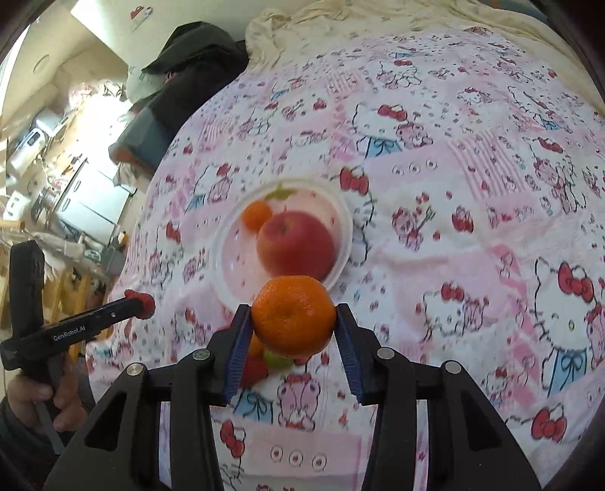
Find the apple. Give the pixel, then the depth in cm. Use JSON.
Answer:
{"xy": [297, 243], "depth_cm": 22.4}

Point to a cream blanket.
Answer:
(378, 19)

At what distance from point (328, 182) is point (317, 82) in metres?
0.338

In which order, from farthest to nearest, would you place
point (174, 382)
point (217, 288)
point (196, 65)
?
point (196, 65)
point (217, 288)
point (174, 382)

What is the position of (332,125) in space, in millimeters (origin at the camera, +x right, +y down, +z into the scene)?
(67, -211, 348)

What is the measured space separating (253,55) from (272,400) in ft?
4.367

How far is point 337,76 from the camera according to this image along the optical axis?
414 mm

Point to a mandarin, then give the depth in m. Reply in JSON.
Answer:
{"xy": [294, 315], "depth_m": 0.102}

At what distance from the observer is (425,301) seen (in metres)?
0.187

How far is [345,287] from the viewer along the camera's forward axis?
0.788ft

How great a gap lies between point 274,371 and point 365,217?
0.200m

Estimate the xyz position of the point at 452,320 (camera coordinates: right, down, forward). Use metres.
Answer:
(0.140, 0.061, 0.163)

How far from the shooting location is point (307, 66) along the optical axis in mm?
550

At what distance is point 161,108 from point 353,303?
763 millimetres

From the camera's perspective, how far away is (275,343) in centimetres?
10.3

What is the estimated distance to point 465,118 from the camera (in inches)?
9.02

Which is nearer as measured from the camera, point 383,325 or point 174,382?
point 174,382

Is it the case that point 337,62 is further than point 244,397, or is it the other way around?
point 337,62

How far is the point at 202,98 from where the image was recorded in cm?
76.0

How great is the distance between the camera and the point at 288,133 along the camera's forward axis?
39.7 cm
